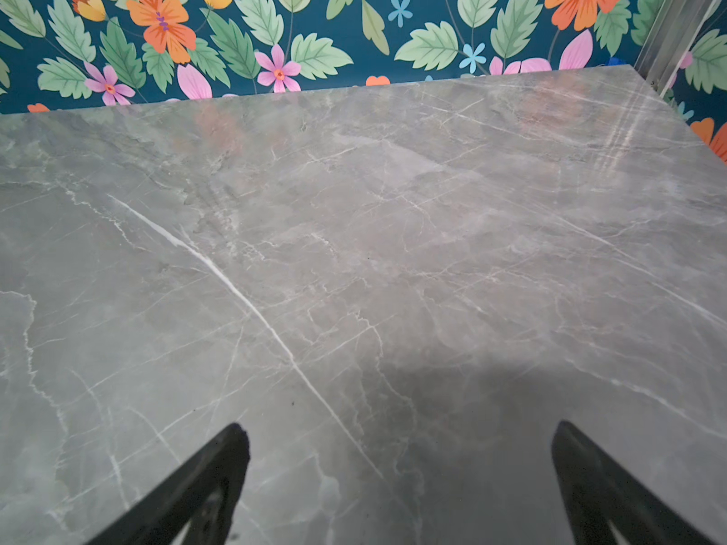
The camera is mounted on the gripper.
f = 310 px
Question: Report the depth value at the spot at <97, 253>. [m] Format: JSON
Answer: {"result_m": 0.269}

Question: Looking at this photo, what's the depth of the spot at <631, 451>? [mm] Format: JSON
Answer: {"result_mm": 130}

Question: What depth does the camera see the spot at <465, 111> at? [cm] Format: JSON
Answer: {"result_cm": 31.2}

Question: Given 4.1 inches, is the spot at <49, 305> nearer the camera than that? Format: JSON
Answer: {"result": false}

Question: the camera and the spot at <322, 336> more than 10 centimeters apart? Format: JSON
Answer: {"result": true}

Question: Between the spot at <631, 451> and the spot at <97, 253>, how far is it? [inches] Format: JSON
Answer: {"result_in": 14.7}

